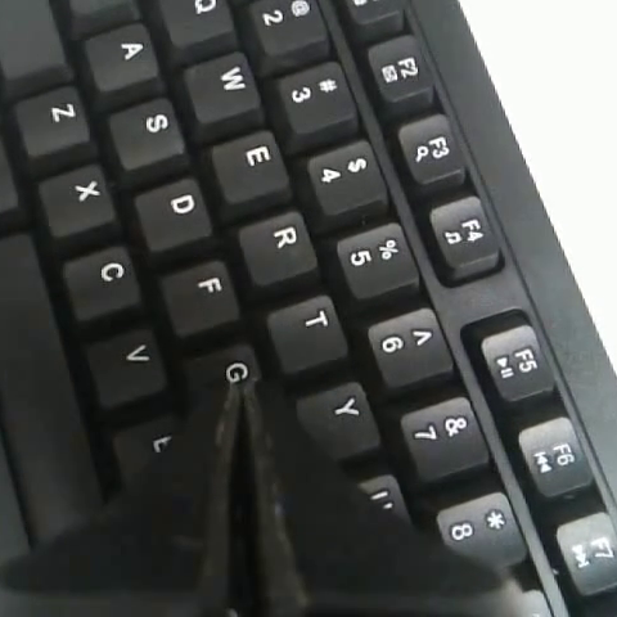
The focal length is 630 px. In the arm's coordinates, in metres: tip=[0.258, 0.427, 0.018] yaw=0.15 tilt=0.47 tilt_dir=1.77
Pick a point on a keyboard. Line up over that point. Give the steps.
Keyboard: pixel (140, 202)
Spot straight below the gripper: (241, 455)
Gap right in the image ~ -0.022 m
Gap up in the image ~ 0.052 m
Image right, in the arm's axes = (cos(yaw), sin(yaw)) = (cos(0.15), sin(0.15)) = (0.989, 0.149)
Image up, in the arm's axes = (-sin(yaw), cos(yaw)) = (-0.149, 0.989)
Move = gap right * image right + gap up * image up = -0.022 * (0.989, 0.149) + 0.052 * (-0.149, 0.989) = (-0.030, 0.048) m
Goal = tip + move = (0.258, 0.427) + (-0.030, 0.048) = (0.228, 0.475) m
Length of the move = sqrt((-0.030)**2 + 0.048**2) = 0.057 m
Lined up before moving (within 0.02 m)? 0.057 >= 0.02, so no
